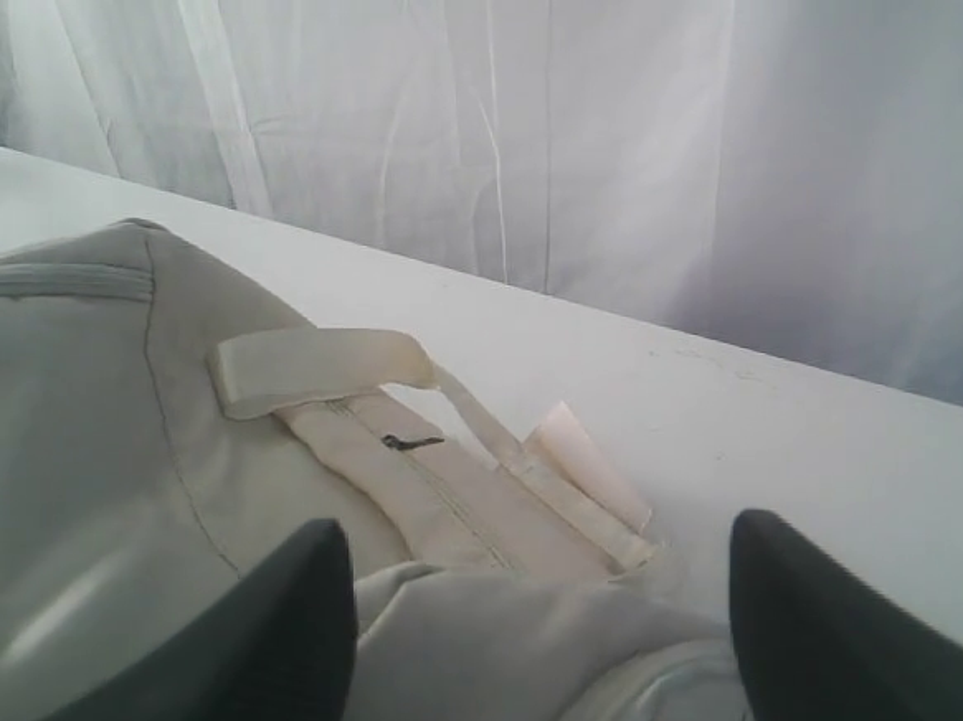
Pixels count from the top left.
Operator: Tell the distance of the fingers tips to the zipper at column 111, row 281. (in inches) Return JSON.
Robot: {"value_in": 14.0}
